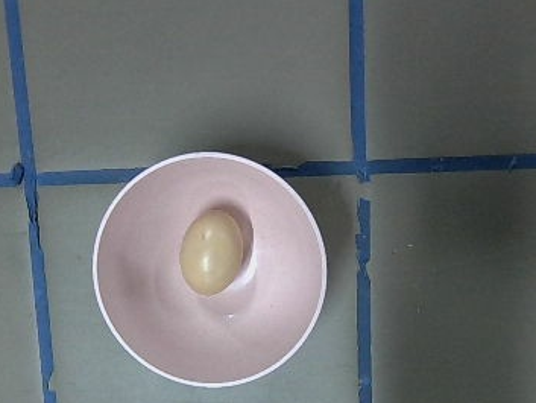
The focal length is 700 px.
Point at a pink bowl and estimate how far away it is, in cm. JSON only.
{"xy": [219, 339], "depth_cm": 50.3}
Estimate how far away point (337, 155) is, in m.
0.496
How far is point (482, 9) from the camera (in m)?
0.475
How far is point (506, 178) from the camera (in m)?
0.493
